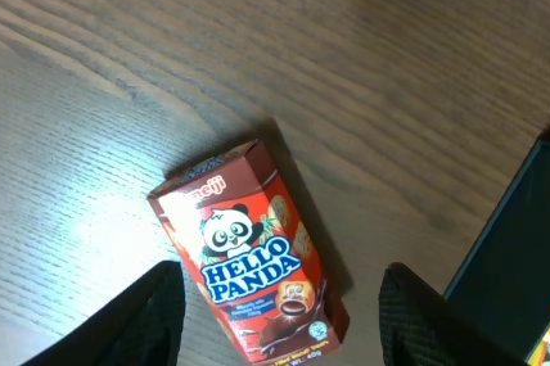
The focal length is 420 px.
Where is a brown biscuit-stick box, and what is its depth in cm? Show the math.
Pixel: (222, 206)
Endpoints: (200, 292), (308, 234)
Apparent size = sqrt((308 - 200)^2 + (292 - 234)^2) = 123 px
True size: about 7.5 cm
Depth = focal length * true size / apparent size = 420 * 7.5 / 123 = 25.6 cm
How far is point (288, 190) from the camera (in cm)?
28.5
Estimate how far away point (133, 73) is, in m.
0.264
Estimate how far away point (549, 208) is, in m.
0.258
